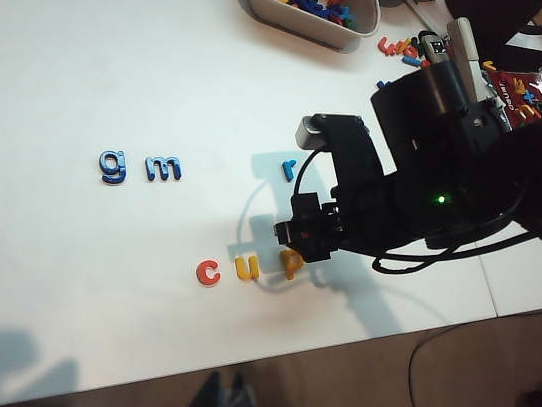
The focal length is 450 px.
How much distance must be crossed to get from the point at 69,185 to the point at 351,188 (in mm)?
255

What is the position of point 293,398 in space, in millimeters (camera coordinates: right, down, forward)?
(59, 509, 1184)

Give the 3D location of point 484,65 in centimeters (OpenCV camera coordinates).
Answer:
(35.2, -22.8, 75.7)

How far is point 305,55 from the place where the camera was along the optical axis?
1.979 feet

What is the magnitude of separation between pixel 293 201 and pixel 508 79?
57.4 centimetres

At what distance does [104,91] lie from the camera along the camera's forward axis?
0.465 meters

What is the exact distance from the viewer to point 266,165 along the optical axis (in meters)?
0.517

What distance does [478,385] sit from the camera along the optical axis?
4.684 feet

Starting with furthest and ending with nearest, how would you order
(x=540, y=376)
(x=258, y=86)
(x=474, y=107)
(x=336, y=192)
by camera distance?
(x=540, y=376) → (x=258, y=86) → (x=336, y=192) → (x=474, y=107)

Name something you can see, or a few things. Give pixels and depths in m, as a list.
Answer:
- shallow pale tub (312, 23): 0.581 m

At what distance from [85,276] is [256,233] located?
17.2 centimetres

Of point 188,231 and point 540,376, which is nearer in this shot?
point 188,231

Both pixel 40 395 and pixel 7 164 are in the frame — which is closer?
pixel 40 395

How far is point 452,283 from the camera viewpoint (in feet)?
1.872

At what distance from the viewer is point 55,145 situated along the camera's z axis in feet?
1.394

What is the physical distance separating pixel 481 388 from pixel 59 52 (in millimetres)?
1498

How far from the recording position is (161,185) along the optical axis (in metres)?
0.455

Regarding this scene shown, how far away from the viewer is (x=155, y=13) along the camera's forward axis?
0.526 metres
